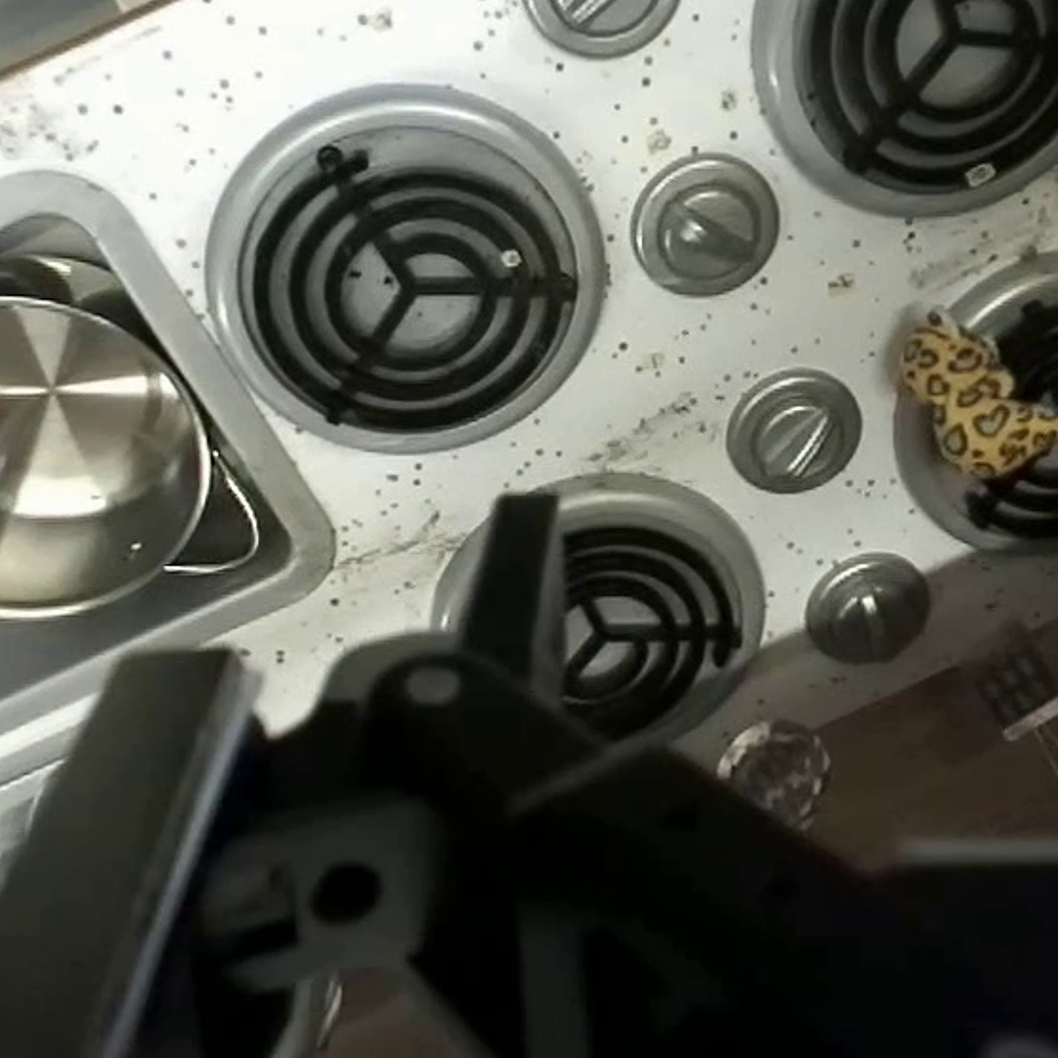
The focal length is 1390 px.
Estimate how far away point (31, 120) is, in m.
0.442
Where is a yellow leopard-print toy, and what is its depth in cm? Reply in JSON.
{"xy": [1000, 434], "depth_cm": 49.4}
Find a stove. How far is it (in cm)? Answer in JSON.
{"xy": [409, 253], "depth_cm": 47.3}
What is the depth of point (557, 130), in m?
0.475
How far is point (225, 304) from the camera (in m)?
0.470
